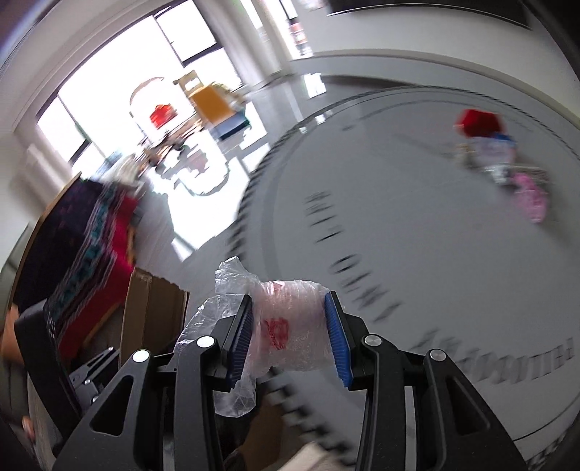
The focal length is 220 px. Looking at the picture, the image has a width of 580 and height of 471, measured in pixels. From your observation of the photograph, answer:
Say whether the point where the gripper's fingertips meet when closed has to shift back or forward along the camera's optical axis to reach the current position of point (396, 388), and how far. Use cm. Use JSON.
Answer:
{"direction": "back", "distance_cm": 7.7}

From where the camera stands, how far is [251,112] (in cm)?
203.4

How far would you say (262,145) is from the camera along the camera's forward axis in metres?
1.415

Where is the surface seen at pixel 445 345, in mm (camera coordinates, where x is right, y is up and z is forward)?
(125, -81, 134)

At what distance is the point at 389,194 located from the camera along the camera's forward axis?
24.5 cm

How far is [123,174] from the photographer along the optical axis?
4.386 ft

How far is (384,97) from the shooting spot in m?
0.415

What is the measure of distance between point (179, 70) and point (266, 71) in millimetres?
1332

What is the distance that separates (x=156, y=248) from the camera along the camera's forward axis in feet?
3.758

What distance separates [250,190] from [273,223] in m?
0.096

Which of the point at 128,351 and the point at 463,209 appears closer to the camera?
the point at 128,351

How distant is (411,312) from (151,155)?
2833mm

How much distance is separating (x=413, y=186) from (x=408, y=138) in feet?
0.396

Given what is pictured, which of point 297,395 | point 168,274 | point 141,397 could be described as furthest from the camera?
point 168,274

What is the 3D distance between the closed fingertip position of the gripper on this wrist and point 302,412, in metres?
0.101

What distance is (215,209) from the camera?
113.4 cm

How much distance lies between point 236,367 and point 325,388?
0.113 metres

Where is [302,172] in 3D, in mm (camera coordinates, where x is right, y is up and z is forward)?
(18, 108, 325)

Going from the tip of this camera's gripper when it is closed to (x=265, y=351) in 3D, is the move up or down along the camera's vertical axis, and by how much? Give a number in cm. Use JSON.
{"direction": "down", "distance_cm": 2.3}

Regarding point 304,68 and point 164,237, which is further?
point 304,68

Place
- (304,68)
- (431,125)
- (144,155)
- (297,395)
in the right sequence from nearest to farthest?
(297,395)
(431,125)
(304,68)
(144,155)

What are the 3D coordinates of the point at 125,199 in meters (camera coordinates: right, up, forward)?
(-1.195, 0.325, 1.269)

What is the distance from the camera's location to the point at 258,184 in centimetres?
34.5

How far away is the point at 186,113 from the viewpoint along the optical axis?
7.664 ft

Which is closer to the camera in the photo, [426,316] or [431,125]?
[426,316]

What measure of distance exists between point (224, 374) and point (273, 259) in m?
0.183

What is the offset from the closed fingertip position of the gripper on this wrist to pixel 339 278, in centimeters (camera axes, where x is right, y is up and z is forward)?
(4.5, 0.4, 7.7)
